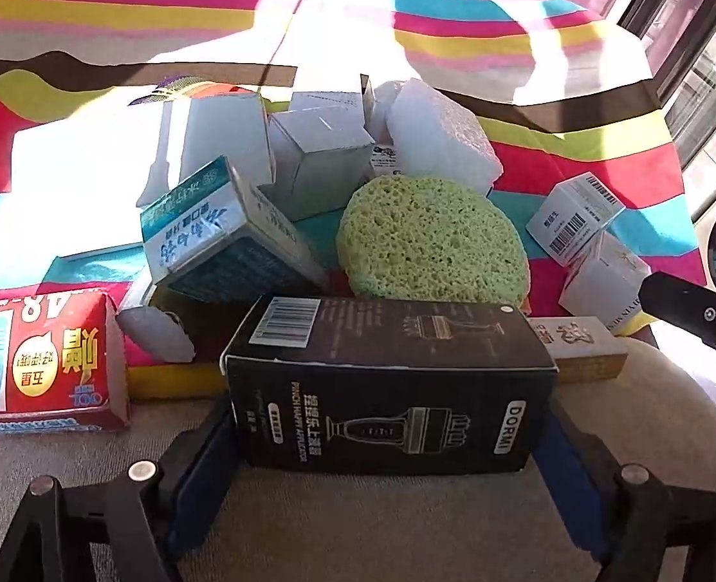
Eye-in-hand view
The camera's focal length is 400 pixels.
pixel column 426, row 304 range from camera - 0.12 m
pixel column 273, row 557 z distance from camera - 0.09 m
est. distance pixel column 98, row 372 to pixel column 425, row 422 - 0.10 m
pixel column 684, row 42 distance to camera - 0.70 m
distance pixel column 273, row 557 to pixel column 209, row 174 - 0.11 m
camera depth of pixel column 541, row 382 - 0.09 m
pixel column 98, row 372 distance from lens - 0.10 m
